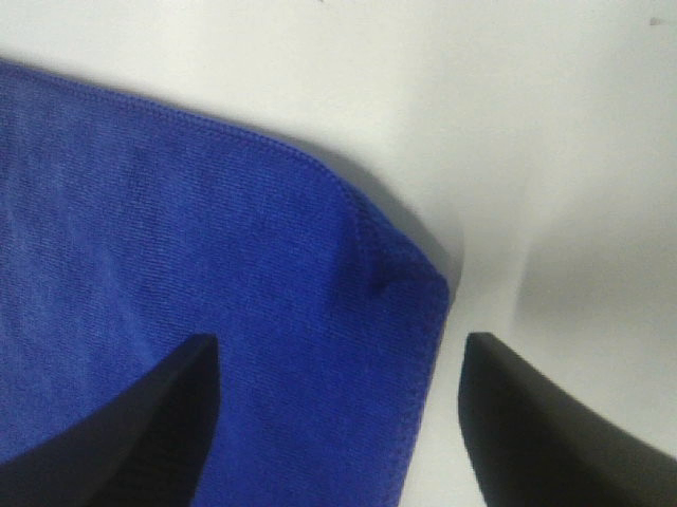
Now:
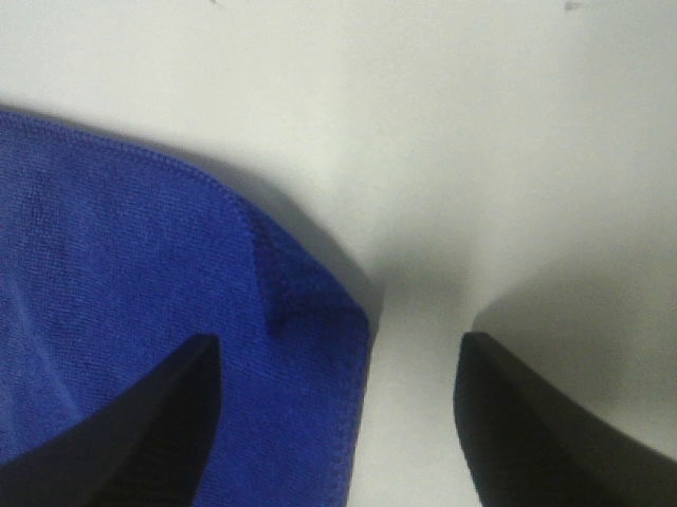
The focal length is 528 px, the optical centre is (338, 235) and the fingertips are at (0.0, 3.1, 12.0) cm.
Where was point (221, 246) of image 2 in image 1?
[310, 221]
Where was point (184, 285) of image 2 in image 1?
[272, 255]
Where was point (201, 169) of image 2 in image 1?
[302, 150]
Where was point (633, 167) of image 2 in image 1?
out of view
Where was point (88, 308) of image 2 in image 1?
[175, 274]
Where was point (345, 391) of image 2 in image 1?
[420, 353]
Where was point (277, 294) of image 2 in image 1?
[379, 261]
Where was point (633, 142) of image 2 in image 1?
out of view
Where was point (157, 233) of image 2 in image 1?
[250, 207]
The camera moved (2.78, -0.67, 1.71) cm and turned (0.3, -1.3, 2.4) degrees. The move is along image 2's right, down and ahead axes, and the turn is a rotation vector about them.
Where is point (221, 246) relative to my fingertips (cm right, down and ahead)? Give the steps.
Same point in image 1: (310, 221)
Lens distortion: small
Corrected for the turn = (310, 221) rotated by (-0.3, 1.3, -2.4) degrees = (321, 225)
Shift in x = 321 − 221 = 100 px
Pixels from centre = 321 − 338 = -17 px
Depth = (focal length × move right − pixels from centre × move ahead) / shift = (528 × 2.78 − (-17) × 1.71) / 100 = (1467.84 − (-29.07)) / 100 = 1496.91 / 100 = 15.0 cm
Right of the camera = (x − centre x) × depth / focal length = (221 − 338) × 15.0 / 528 = -3.3 cm
Down from the camera = (y − centre y) × depth / focal length = (246 − 235) × 15.0 / 528 = 0.3 cm
From the fingertips = (right, down, depth) − fingertips = (-3.3, 0.3, 15.0) − (0.0, 3.1, 12.0) = (-3.3, -2.8, 3.0) cm
Between the fingers? no
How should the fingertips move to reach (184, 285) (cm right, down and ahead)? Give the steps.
Same point in image 1: (272, 255)
Lens distortion: small
Corrected for the turn = (272, 255) rotated by (-0.3, 1.3, -2.4) degrees = (285, 260)
Shift in x = 285 − 184 = 101 px
Pixels from centre = 285 − 338 = -53 px
Depth = (focal length × move right − pixels from centre × move ahead) / shift = (528 × 2.78 − (-53) × 1.71) / 101 = (1467.84 − (-90.63)) / 101 = 1558.47 / 101 = 15.4 cm
Right of the camera = (x − centre x) × depth / focal length = (184 − 338) × 15.4 / 528 = -4.5 cm
Down from the camera = (y − centre y) × depth / focal length = (285 − 235) × 15.4 / 528 = 1.5 cm
From the fingertips = (right, down, depth) − fingertips = (-4.5, 1.5, 15.4) − (0.0, 3.1, 12.0) = (-4.5, -1.6, 3.4) cm
Between the fingers? no
